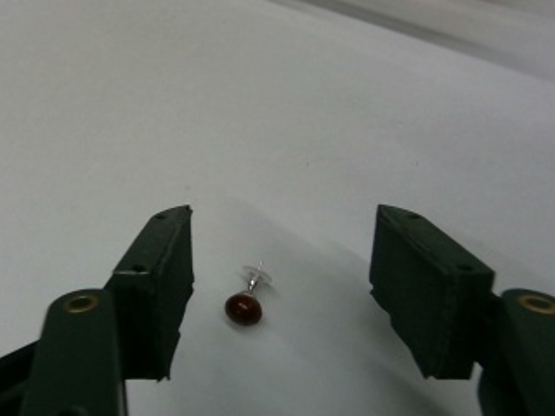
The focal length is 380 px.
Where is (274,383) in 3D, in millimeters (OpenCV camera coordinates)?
(-1, 51, 109)

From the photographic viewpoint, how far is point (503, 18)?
0.173m

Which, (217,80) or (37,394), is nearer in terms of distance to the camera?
(37,394)

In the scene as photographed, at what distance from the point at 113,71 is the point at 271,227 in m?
0.121

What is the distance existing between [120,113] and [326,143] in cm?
9.5

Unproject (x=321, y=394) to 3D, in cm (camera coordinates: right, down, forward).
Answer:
(1.2, 5.2, 10.7)

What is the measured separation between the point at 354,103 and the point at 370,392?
0.354 feet

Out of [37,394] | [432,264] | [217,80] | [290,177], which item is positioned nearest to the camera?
[37,394]

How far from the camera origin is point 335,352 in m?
0.112

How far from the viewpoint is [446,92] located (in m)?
0.156

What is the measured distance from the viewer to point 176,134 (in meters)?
0.159

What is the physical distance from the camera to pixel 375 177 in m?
0.140

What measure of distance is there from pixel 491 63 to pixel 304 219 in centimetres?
10.5

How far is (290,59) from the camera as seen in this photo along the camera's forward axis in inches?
6.87

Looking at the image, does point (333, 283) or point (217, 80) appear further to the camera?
point (217, 80)

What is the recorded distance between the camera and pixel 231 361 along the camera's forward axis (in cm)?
11.3

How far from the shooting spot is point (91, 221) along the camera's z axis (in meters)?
0.142

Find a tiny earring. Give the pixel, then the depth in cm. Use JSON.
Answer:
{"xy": [247, 304], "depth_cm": 11.5}
